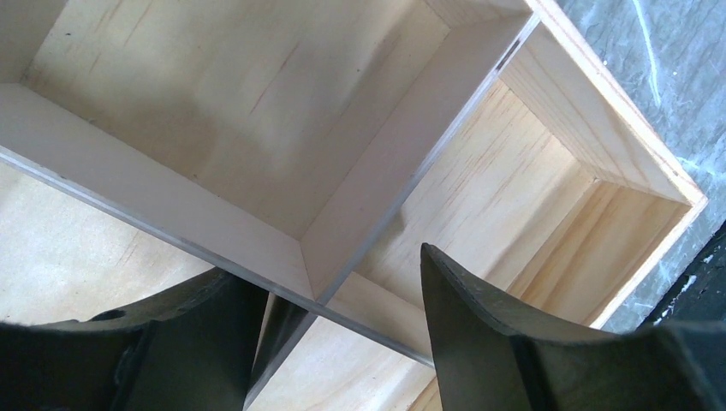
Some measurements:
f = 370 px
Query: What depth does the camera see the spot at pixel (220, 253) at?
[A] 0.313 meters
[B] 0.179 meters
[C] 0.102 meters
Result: [C]
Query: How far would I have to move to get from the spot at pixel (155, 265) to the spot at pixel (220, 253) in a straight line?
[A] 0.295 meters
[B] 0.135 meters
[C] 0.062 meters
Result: [C]
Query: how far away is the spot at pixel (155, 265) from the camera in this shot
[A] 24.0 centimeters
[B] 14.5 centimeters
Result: [B]
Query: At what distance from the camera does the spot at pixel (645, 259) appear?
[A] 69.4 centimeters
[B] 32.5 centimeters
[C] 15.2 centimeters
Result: [C]
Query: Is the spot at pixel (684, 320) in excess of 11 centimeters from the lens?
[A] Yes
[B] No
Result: [A]
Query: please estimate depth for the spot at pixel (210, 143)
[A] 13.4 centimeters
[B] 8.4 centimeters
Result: [A]
